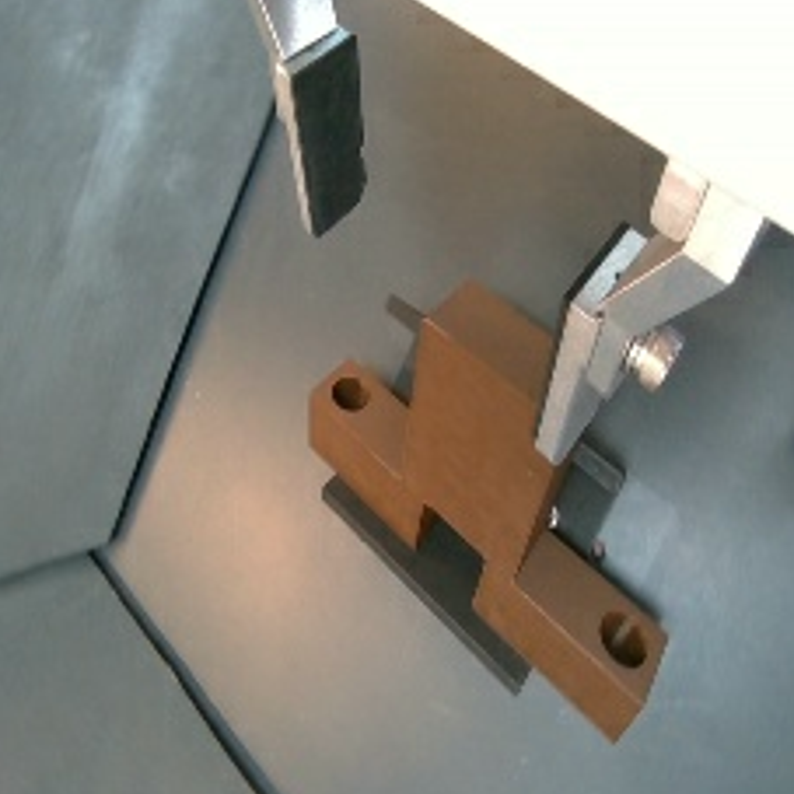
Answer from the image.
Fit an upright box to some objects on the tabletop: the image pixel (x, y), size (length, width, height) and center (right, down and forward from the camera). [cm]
1. brown plastic block: [473, 459], [7.1, 6.2, 9.4], [4.5, 1.4, 23.4] cm

